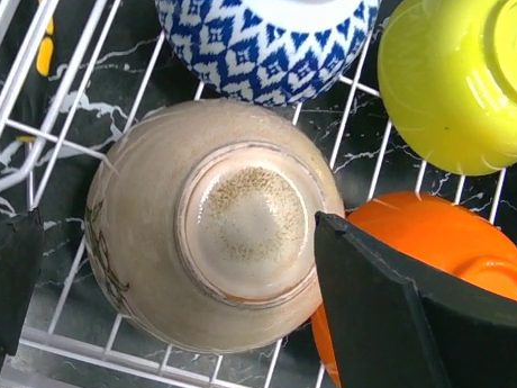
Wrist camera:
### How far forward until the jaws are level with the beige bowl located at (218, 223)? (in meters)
0.012 m in the pointing direction.

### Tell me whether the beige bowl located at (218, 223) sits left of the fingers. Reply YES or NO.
NO.

